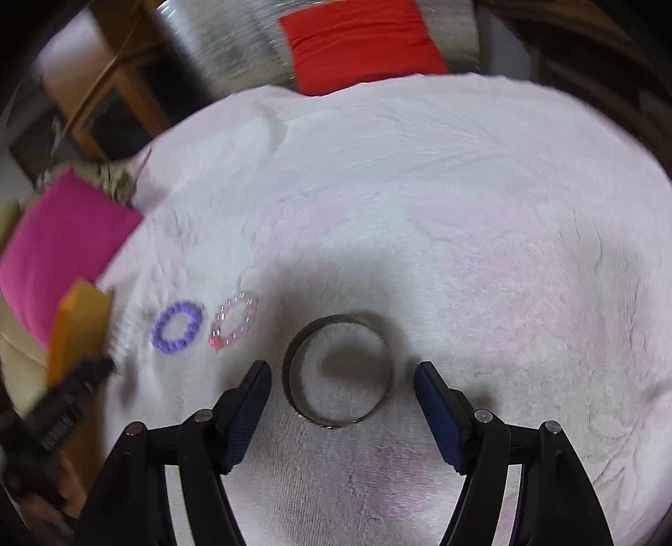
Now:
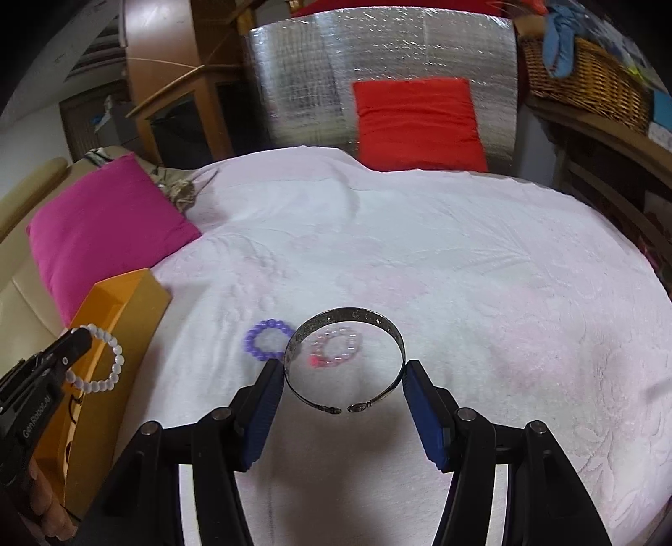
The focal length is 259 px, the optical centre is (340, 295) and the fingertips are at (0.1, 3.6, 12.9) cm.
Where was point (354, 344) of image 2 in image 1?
[251, 313]
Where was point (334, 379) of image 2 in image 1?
[233, 360]
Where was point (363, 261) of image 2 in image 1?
[272, 198]
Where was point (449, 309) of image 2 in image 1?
[378, 238]
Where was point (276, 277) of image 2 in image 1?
[189, 246]
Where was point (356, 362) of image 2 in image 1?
[253, 336]
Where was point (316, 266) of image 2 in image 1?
[225, 219]
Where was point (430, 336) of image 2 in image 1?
[349, 284]
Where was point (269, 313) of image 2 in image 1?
[182, 290]
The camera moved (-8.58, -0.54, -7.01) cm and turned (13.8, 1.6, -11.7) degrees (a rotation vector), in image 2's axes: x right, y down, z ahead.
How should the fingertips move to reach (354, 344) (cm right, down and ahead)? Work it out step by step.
Same point in image 1: (251, 313)
Lens distortion: small
Without the rotation = (251, 313) rotated by (-13.8, -1.6, 11.7) degrees = (231, 357)
Disparity in x = 231 − 354 = -123 px
Pixels from centre = 231 − 340 = -109 px
Depth = (focal length × move right − pixels from centre × move ahead) / disparity = (259 × (-8.58) − (-109) × (-7.01)) / (-123) = (-2222.22 − 764.09) / (-123) = -2986.31 / (-123) = 24.3 cm
Right of the camera ≈ 1.4 cm
Down from the camera ≈ 4.7 cm
Offset = (right, down, depth) − fingertips = (1.4, 4.7, 24.3) − (0.1, 3.6, 12.9) = (1.3, 1.1, 11.4) cm
Would the fingertips close on that exact spot? no
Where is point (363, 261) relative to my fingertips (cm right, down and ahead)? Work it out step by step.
Same point in image 1: (272, 198)
Lens distortion: small
Without the rotation = (272, 198) rotated by (-13.8, -1.6, 11.7) degrees = (283, 252)
Disparity in x = 283 − 363 = -80 px
Pixels from centre = 283 − 340 = -57 px
Depth = (focal length × move right − pixels from centre × move ahead) / disparity = (259 × (-8.58) − (-57) × (-7.01)) / (-80) = (-2222.22 − 399.57) / (-80) = -2621.79 / (-80) = 32.8 cm
Right of the camera = (x − centre x) × depth / focal length = (363 − 340) × 32.8 / 259 = 2.9 cm
Down from the camera = (y − centre y) × depth / focal length = (261 − 295) × 32.8 / 259 = -4.3 cm
Offset = (right, down, depth) − fingertips = (2.9, -4.3, 32.8) − (0.1, 3.6, 12.9) = (2.8, -7.9, 19.9) cm
Would the fingertips close on that exact spot? no
